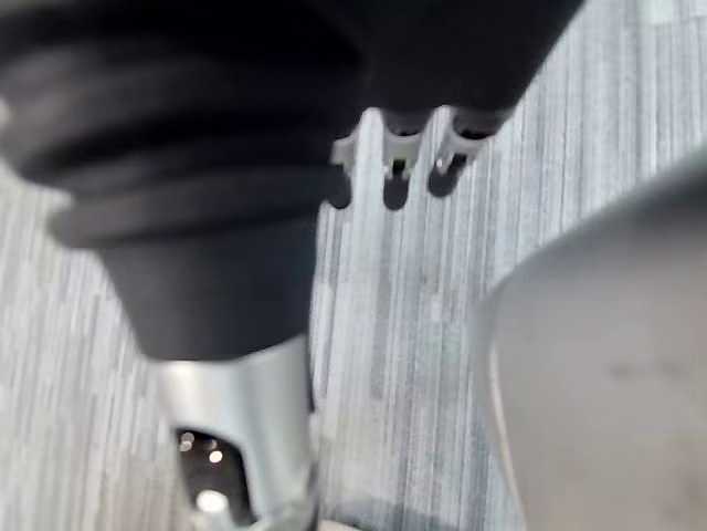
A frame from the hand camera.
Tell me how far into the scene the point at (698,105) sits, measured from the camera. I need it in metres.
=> 0.477 metres
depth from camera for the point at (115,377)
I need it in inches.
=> 43.6 inches
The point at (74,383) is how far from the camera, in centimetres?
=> 123.6 centimetres
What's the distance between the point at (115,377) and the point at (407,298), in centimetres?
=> 103.9 centimetres
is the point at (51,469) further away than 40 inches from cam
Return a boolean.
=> true
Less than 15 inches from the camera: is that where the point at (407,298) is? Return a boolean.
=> false
